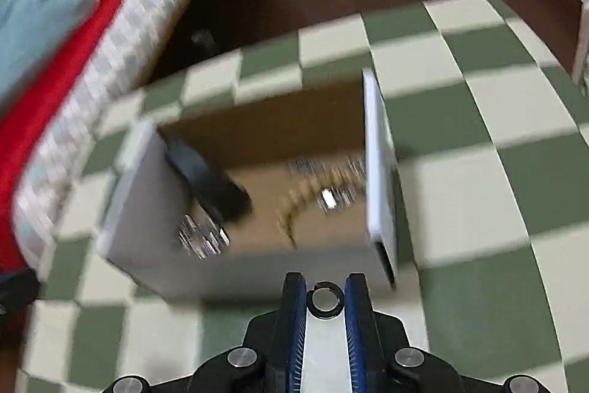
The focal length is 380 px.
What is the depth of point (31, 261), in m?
0.385
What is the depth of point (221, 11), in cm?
165.8
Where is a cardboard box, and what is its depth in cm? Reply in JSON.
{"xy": [332, 123], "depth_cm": 27.0}
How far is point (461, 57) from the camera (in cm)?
32.1
